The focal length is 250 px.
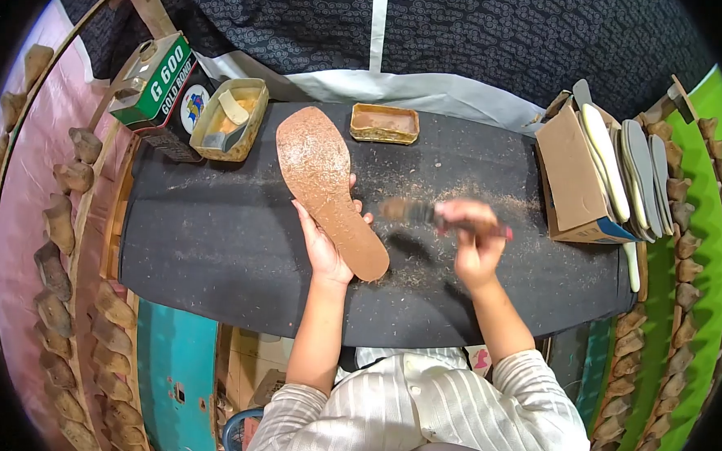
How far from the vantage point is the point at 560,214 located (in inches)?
14.83

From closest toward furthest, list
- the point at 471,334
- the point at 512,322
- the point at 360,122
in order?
1. the point at 512,322
2. the point at 471,334
3. the point at 360,122

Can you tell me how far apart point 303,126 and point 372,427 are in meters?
0.348

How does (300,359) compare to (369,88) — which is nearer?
(300,359)

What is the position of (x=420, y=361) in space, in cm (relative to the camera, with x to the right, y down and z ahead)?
(8.2, 18.9, 30.6)

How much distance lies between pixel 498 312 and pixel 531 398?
13.2cm

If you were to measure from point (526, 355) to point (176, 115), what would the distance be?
0.703m

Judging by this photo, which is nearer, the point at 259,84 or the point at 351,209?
the point at 351,209

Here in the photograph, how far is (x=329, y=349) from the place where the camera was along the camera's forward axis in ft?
1.116

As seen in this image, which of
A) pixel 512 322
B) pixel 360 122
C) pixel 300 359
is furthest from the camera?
pixel 360 122

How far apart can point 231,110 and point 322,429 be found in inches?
22.88

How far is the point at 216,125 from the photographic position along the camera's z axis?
0.450 m

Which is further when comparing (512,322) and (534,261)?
(534,261)

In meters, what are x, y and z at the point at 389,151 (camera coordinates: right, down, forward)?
(0.055, -0.144, 0.477)

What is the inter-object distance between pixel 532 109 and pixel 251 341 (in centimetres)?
161.0

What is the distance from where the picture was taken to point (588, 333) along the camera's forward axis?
61.8 centimetres

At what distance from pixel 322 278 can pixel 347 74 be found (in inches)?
21.25

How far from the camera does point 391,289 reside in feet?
1.350

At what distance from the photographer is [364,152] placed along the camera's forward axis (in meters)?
0.475

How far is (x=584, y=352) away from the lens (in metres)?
0.600

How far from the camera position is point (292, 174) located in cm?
29.5

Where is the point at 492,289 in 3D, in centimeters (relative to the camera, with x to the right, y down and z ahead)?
(16.5, 8.1, 27.9)

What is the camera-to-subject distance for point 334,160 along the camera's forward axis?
0.302m
